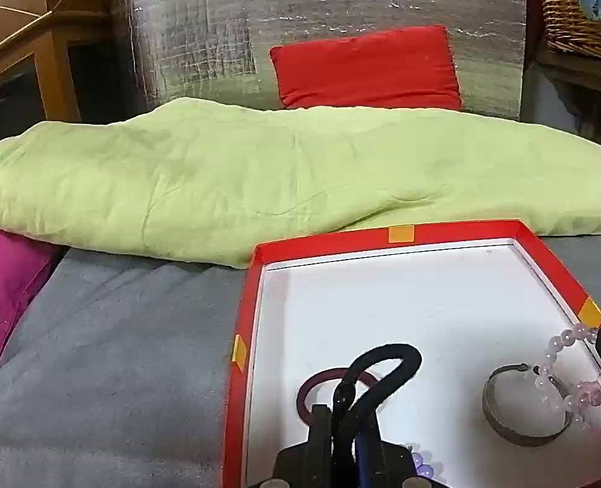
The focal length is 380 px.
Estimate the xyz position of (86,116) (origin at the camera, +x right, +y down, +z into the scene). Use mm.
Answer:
(-510, -328, 766)

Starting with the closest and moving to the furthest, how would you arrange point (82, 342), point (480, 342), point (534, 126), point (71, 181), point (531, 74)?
point (480, 342), point (82, 342), point (71, 181), point (534, 126), point (531, 74)

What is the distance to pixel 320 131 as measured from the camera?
0.464 meters

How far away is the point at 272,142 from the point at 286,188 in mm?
86

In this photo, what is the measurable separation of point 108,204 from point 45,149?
136mm

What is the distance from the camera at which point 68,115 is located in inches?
27.66

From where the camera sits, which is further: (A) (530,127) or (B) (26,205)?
(A) (530,127)

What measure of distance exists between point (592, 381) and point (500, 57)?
0.875 metres

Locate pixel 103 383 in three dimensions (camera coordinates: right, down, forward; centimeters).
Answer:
(-16.4, 10.4, 26.3)

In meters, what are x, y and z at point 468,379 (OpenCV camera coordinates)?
(0.110, 0.086, 0.218)

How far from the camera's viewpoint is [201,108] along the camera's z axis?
621 mm

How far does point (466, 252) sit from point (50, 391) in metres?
0.408

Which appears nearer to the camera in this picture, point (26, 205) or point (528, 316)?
point (528, 316)

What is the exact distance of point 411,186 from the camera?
37.4 cm

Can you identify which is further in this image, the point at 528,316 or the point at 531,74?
the point at 531,74

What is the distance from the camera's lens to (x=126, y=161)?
1.213 feet

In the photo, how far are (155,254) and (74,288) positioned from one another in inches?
4.57

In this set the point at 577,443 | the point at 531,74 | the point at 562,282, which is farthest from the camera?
the point at 531,74

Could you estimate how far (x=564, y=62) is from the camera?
66.6 cm

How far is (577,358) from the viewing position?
213mm

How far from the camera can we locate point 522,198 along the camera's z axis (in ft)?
1.163

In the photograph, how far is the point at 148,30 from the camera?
2.622 ft

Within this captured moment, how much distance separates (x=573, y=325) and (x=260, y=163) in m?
0.331
